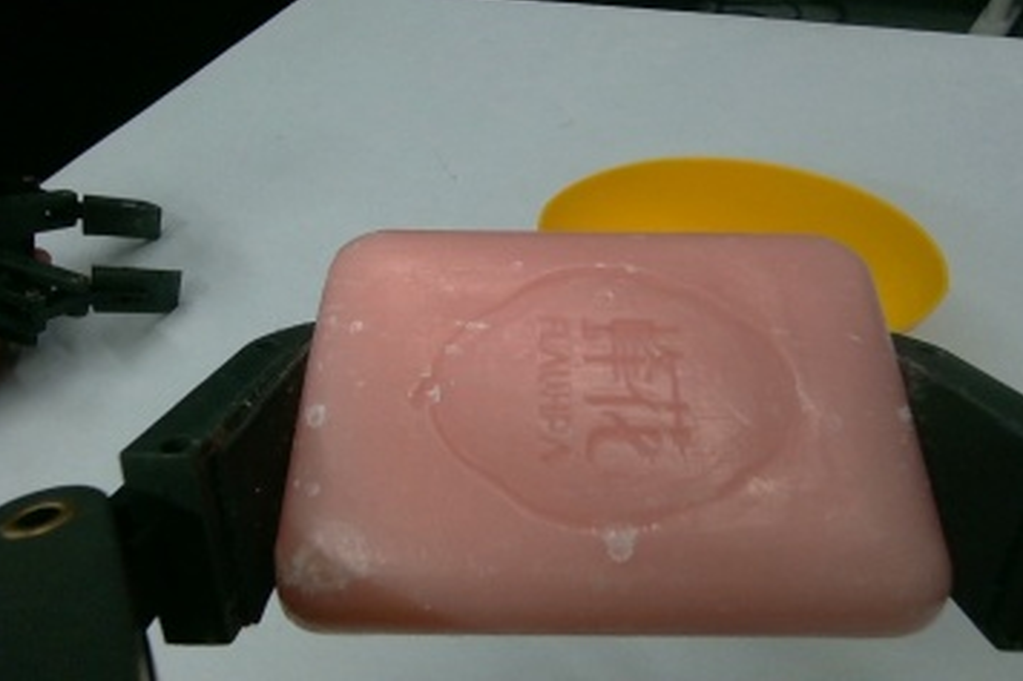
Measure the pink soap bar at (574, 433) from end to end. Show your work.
Real span: about 7.4 cm
Endpoints: (301, 430), (916, 437)
Span in the image = sqrt((916 - 301)^2 + (437 - 430)^2) = 615 px
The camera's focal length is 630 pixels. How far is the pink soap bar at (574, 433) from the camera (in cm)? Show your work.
Depth = focal length * real span / span in the image = 630 * 7.4 / 615 = 7.6 cm
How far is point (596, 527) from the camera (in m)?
0.067
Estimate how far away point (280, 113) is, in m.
0.451
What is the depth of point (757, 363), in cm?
7.7
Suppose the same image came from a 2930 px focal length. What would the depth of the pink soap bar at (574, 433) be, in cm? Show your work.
Depth = focal length * real span / span in the image = 2930 * 7.4 / 615 = 35.3 cm
